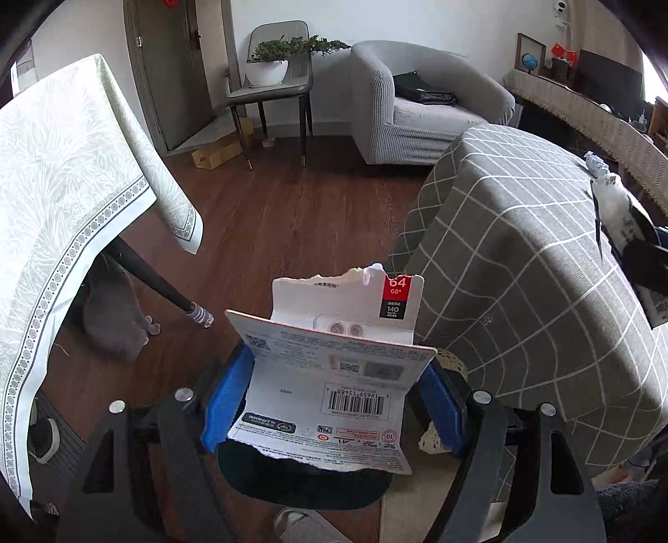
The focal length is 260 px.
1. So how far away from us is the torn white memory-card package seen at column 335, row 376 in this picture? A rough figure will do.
11 cm
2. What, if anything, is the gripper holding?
The gripper is holding an opened, white printed cardboard package between its blue pads.
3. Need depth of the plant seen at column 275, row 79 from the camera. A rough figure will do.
97 cm
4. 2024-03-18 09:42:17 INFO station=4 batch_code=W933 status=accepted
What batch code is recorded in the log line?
W933
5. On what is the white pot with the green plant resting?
The white pot is resting on the seat of a grey chair.
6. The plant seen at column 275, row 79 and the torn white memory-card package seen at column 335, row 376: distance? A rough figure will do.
136 cm
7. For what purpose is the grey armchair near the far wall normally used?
It is normally used for one person to sit on.
